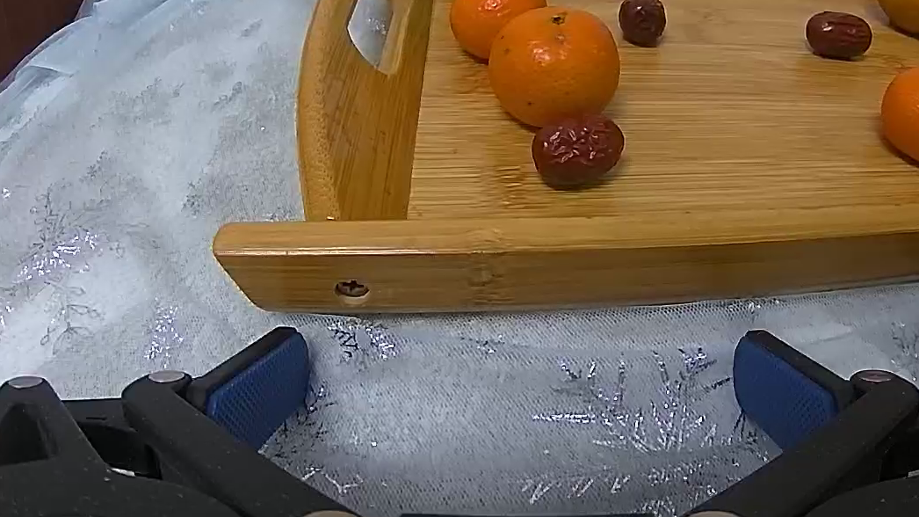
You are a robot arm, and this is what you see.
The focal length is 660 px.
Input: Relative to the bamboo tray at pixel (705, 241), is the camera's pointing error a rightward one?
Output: no
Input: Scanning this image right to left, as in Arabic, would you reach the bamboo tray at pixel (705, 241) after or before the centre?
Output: before
